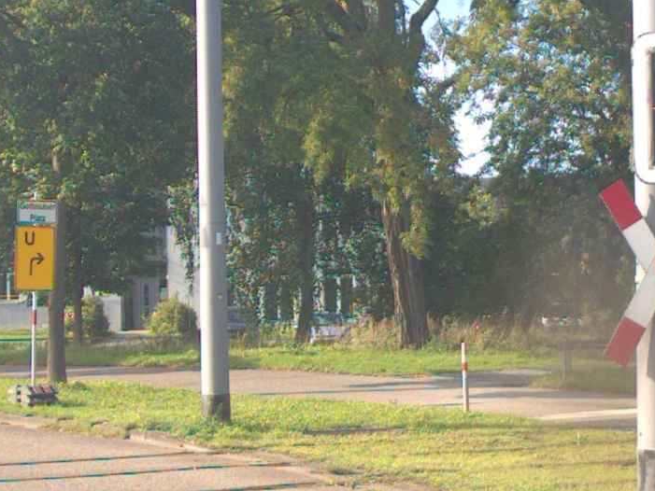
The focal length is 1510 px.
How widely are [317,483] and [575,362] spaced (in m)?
17.6

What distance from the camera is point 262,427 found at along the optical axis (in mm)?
18061

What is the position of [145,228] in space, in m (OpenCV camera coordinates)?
(-4.61, -0.41, 38.66)

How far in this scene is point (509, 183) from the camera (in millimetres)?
37415

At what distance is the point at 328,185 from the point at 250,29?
14.5 metres

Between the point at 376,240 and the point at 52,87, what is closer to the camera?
the point at 52,87

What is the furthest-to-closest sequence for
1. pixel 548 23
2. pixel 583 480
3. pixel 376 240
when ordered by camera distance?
1. pixel 376 240
2. pixel 548 23
3. pixel 583 480

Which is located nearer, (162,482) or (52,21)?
(162,482)

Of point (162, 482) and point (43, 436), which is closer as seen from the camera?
point (162, 482)

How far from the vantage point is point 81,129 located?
22.4m

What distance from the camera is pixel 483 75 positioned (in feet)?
122

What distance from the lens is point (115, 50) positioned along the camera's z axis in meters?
21.9

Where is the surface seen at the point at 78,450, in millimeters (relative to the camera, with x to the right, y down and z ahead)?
(-2706, 2137, 16601)

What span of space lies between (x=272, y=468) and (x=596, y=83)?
24.0 m

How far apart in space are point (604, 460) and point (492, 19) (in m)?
23.0

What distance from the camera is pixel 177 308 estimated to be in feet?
208

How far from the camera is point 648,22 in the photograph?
118 feet

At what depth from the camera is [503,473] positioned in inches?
516

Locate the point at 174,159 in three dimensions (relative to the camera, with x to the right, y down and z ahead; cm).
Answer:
(-240, -128, 2392)

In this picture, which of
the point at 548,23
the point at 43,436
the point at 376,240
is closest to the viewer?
the point at 43,436

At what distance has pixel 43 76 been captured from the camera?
22.9 metres

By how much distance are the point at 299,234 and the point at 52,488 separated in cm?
2723

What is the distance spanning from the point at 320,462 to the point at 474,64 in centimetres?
2374
